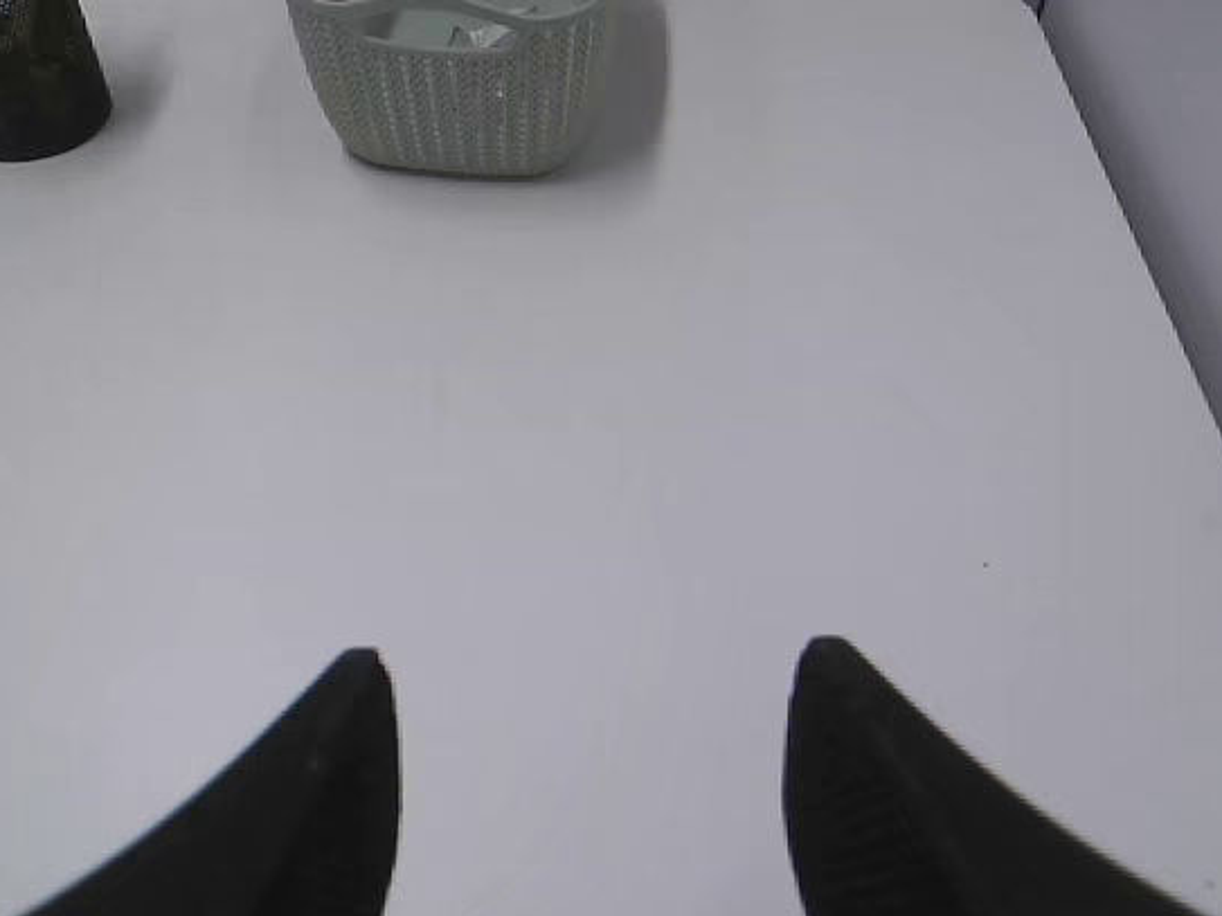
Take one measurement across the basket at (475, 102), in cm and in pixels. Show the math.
True size ≈ 13.2 cm
Edge pixels: (313, 90), (604, 90)
Size in pixels = 604 − 313 = 291 px
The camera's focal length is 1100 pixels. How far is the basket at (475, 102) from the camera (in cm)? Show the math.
Depth = focal length × true size ÷ size in pixels = 1100 × 13.2 ÷ 291 = 49.9 cm
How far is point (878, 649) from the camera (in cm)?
37.4
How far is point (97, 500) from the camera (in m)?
0.40
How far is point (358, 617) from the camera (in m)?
0.37
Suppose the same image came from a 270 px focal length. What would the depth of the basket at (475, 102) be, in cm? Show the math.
Depth = focal length × true size ÷ size in pixels = 270 × 13.2 ÷ 291 = 12.2 cm
